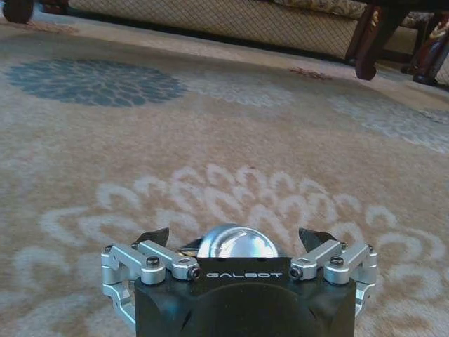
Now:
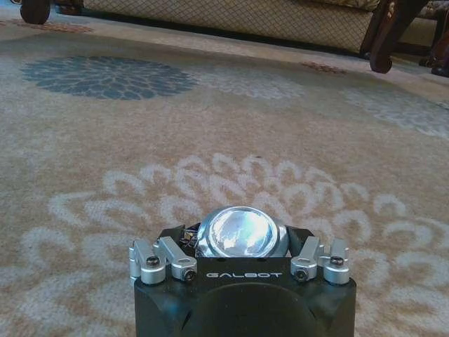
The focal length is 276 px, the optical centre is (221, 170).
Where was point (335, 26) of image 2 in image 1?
[322, 32]
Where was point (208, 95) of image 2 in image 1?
[199, 102]
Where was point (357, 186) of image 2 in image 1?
[349, 197]
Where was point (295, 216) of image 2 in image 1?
[291, 230]
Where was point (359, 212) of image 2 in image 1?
[352, 224]
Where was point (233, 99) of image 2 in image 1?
[224, 106]
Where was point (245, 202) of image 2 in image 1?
[242, 215]
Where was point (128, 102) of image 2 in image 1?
[118, 109]
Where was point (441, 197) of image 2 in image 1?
[428, 207]
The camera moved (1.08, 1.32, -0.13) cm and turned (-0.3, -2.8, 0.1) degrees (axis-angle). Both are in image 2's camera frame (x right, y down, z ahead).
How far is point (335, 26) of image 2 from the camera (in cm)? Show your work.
Same point in image 1: (322, 32)
Lens distortion: small
Corrected for the turn = (322, 32) rotated by (0.3, 2.8, -0.1) degrees = (338, 27)
Parallax in x = 338 - 335 = 3 px, too small to triangulate
Depth ≈ 162.5 cm
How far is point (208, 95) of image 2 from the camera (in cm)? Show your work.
Same point in image 1: (199, 102)
Lens distortion: small
Corrected for the turn = (199, 102) rotated by (0.3, 2.8, -0.1) degrees = (212, 101)
Parallax in y = 101 - 95 = 6 px, too small to triangulate
Depth ≈ 59.9 cm
